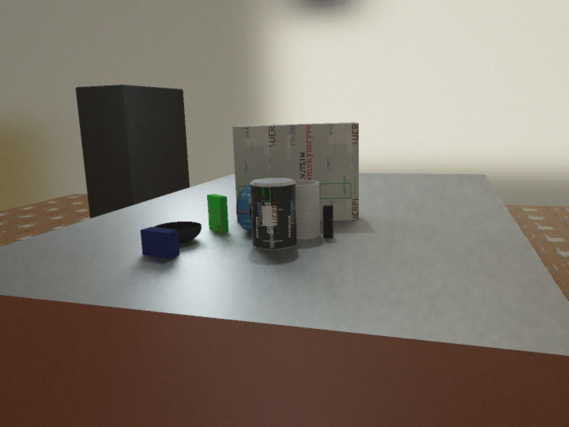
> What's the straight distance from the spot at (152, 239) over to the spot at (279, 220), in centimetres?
roughly 20.3cm
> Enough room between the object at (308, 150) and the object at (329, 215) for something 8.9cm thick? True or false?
true
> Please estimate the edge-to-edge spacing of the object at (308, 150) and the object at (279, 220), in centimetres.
roughly 14.0cm
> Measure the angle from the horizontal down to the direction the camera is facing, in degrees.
roughly 12°
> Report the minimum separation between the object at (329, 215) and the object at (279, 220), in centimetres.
roughly 5.6cm
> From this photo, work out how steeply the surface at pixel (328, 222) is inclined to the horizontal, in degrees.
roughly 90°
